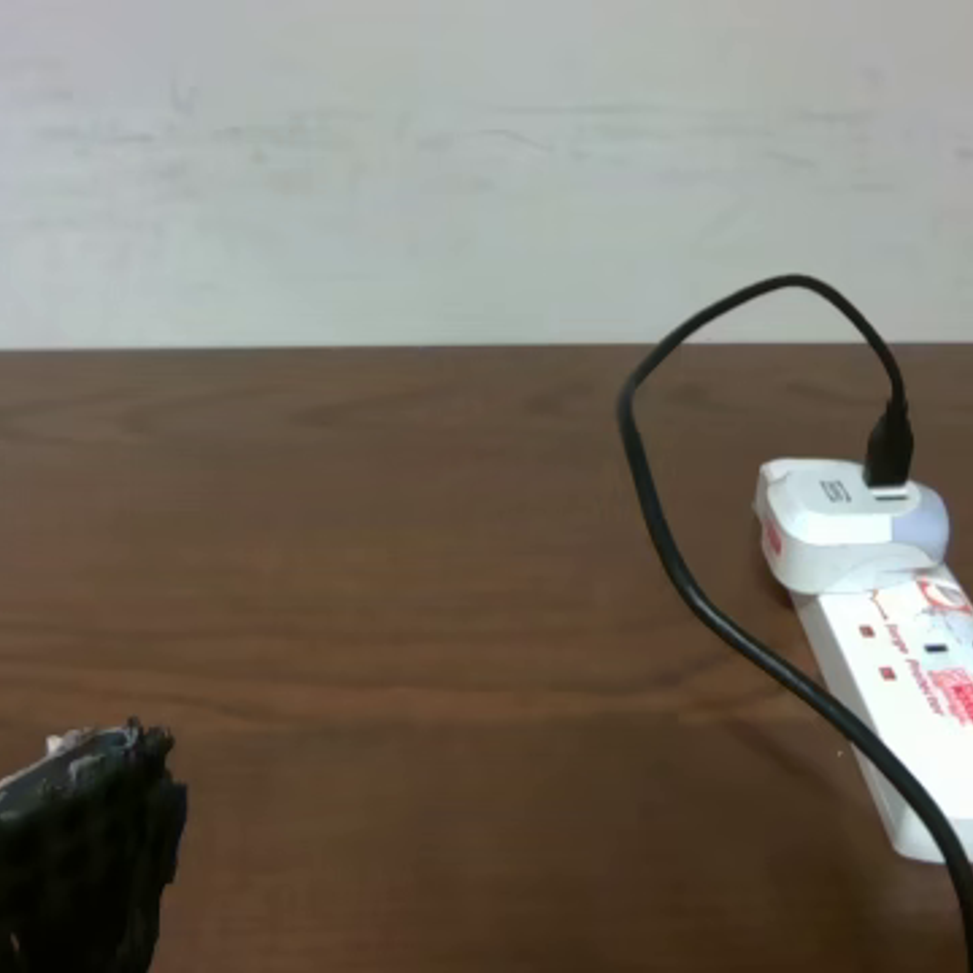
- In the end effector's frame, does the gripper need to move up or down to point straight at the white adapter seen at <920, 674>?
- To aim directly at the white adapter seen at <920, 674>, the end effector must shift, in its own frame, down.
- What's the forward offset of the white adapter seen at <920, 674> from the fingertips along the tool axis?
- Still 6.9 inches.
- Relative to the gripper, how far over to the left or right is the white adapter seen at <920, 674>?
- 4.5 inches right to line up with the white adapter seen at <920, 674>.
